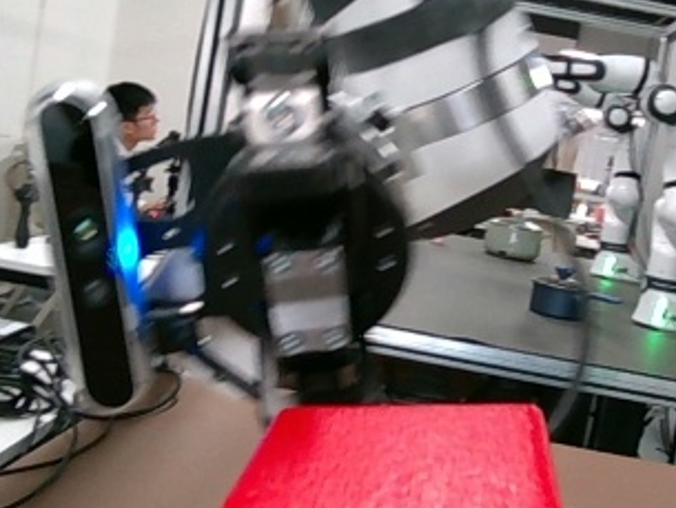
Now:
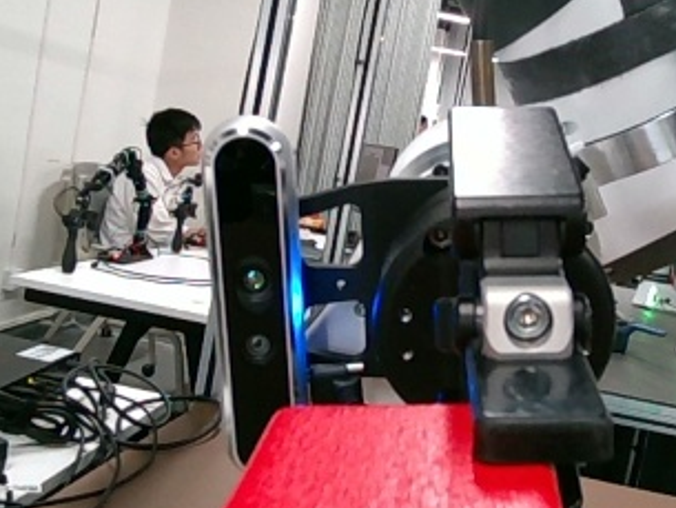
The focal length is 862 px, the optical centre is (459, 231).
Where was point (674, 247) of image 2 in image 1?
moved
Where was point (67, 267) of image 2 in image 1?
[21, 242]
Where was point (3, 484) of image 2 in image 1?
out of view
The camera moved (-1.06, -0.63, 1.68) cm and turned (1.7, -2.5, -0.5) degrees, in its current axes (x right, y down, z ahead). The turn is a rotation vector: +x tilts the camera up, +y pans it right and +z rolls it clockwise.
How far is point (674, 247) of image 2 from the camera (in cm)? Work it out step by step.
Match in image 1: it moved, so can't triangulate
Depth ≈ 34.9 cm
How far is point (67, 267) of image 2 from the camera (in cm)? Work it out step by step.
Match in image 1: (21, 242)
Lens distortion: small
Without the rotation = (21, 242) rotated by (-1.7, 2.5, 0.5) degrees = (67, 264)
Disparity in y = 264 - 267 = -3 px, too small to triangulate
Depth ≈ 225.6 cm
